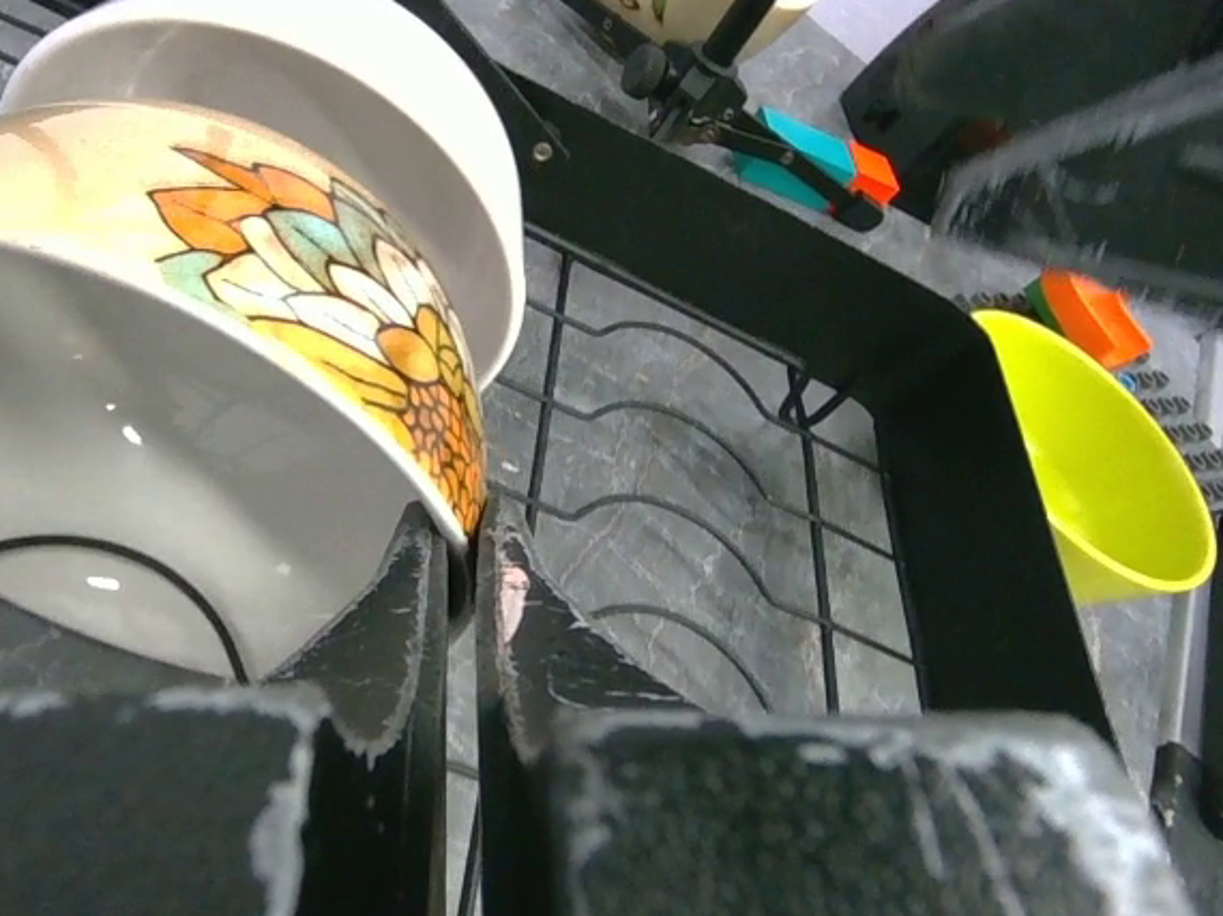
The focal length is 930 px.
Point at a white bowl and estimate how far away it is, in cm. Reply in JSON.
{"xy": [258, 39], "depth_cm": 15.2}
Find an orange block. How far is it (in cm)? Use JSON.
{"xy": [1091, 314], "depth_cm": 40.4}
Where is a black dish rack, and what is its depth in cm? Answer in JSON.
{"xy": [739, 286], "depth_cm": 33.9}
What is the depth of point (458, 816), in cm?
9.9
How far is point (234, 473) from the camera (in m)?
0.185
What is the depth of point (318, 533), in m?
0.181
